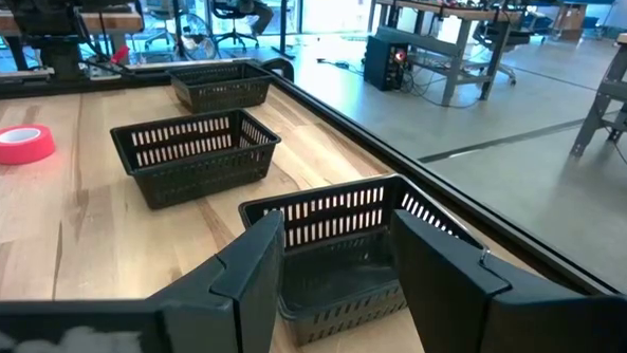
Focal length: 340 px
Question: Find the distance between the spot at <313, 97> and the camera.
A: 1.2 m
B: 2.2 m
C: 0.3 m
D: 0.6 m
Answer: D

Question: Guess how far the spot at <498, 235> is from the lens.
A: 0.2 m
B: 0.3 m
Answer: B

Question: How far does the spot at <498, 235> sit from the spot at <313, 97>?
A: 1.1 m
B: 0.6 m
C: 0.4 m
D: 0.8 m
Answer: C

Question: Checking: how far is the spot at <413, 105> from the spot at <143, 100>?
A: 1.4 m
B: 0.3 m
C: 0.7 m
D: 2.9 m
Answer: D

